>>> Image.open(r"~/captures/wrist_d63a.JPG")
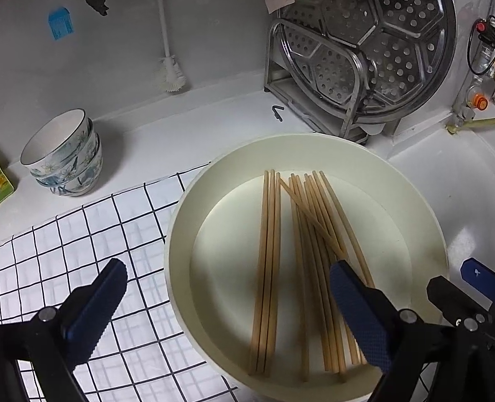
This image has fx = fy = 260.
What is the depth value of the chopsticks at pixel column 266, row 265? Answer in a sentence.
It's about 264 mm away.
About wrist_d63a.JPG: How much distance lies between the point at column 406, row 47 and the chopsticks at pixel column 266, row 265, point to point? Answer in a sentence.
My estimate is 302 mm.
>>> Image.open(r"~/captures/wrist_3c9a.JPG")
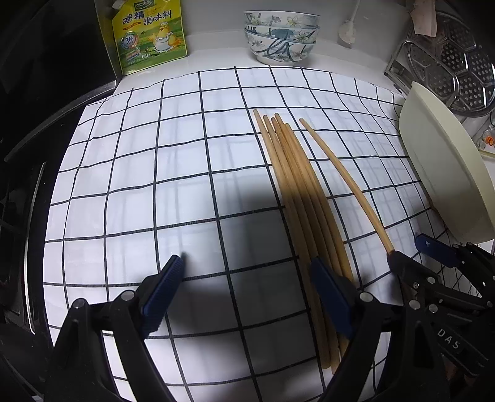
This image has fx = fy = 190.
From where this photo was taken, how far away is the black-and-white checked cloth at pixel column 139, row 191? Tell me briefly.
About 137 mm.
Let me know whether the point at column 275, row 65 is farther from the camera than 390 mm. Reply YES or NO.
NO
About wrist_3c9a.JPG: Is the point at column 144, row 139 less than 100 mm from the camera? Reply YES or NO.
NO
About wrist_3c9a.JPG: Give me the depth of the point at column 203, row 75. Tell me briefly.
Close to 191 mm.
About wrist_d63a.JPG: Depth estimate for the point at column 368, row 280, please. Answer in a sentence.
Its depth is about 252 mm.
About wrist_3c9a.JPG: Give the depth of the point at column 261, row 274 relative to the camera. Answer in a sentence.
The camera is 120 mm from the point at column 261, row 274.
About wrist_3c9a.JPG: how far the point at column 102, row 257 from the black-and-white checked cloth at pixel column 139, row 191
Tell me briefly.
Roughly 63 mm.
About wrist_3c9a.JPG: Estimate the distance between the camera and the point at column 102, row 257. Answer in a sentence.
Its depth is about 112 mm.
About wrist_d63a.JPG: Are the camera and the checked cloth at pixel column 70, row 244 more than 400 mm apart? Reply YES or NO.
NO
